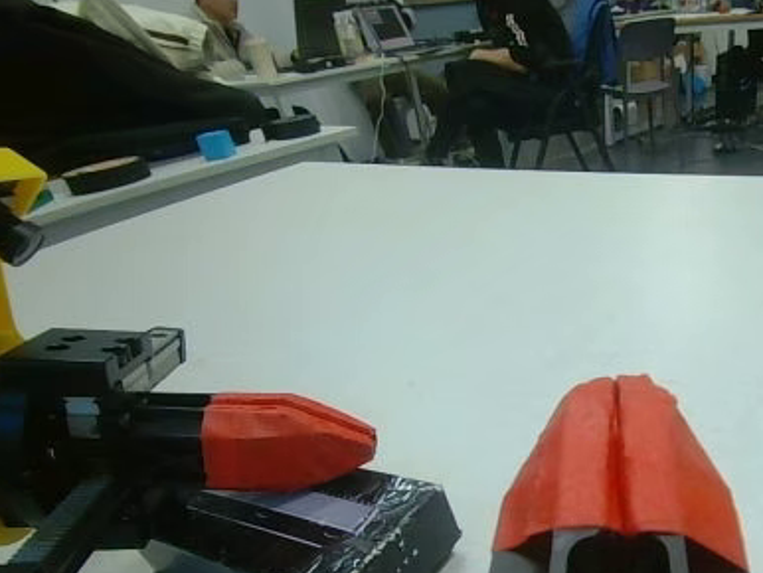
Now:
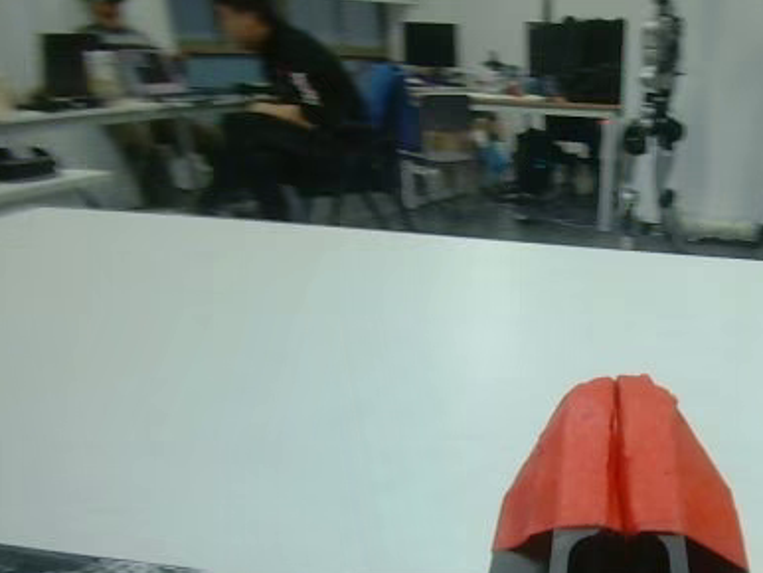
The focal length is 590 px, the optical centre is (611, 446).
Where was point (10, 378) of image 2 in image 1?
[293, 314]
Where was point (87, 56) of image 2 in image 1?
[334, 17]
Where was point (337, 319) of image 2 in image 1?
[544, 262]
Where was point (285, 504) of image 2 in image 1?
[502, 436]
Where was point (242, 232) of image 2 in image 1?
[464, 179]
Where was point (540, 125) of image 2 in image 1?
[744, 42]
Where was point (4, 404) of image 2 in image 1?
[289, 336]
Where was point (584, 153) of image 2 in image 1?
out of view
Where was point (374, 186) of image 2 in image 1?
[576, 125]
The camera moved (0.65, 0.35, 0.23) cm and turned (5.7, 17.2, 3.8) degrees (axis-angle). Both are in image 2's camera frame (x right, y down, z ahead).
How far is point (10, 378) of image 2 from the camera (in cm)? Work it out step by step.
Same point in image 1: (293, 314)
Lens distortion: too large to triangulate
Depth ~ 35.5 cm
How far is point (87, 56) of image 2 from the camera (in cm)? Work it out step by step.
Same point in image 1: (334, 17)
Lens distortion: too large to triangulate
Depth ~ 235.4 cm
